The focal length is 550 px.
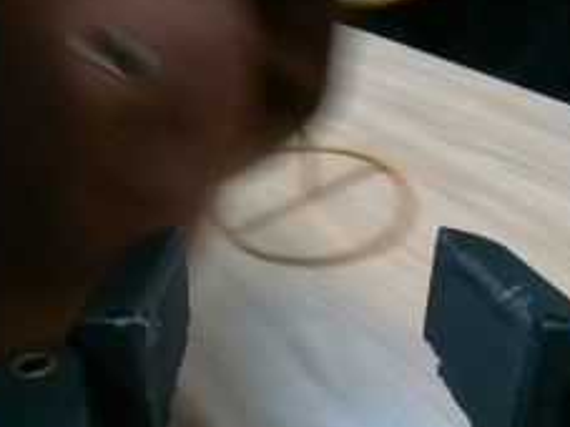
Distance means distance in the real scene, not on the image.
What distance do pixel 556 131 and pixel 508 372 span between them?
50.6cm

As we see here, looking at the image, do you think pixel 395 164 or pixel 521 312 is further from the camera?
pixel 395 164

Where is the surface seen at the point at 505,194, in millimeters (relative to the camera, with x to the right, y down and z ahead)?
(176, -14, 447)

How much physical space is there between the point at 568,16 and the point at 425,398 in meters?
1.796

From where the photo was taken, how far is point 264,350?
1.088 ft

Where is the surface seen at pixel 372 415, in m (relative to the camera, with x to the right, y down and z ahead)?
(0.047, 0.110, 0.292)

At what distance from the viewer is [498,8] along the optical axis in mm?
1731

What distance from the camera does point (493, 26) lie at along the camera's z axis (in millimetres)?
1751

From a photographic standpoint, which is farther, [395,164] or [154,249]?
[395,164]

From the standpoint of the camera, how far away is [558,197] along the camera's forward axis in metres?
0.441

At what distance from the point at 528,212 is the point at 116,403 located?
413mm

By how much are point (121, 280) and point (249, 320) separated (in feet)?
0.919

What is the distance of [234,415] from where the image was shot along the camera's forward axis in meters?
0.294

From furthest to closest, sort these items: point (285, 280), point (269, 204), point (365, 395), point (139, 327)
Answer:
point (269, 204)
point (285, 280)
point (365, 395)
point (139, 327)

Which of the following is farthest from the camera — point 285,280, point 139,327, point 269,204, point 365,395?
point 269,204

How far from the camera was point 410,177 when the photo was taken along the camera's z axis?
475 millimetres

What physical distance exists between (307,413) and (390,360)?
61 millimetres

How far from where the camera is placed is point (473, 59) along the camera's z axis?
5.869ft

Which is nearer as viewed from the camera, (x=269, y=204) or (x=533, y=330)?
(x=533, y=330)

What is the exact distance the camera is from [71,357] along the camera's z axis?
0.216 feet

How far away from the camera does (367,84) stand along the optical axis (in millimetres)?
633

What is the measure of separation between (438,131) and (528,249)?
179 mm

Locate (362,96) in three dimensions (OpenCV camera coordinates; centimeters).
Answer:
(8.3, -12.6, 60.6)
